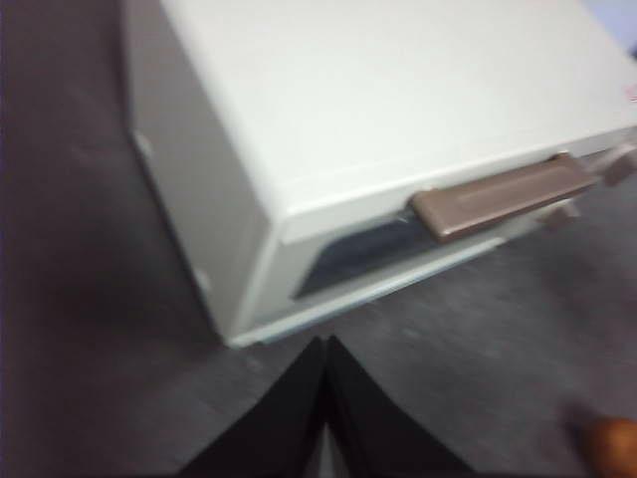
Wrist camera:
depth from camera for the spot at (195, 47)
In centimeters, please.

21 cm

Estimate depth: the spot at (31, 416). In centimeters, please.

29 cm

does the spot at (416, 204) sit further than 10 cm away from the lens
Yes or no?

Yes

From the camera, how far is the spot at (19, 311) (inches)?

12 in

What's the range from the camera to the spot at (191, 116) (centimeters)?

23 cm

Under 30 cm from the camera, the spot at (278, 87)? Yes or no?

Yes

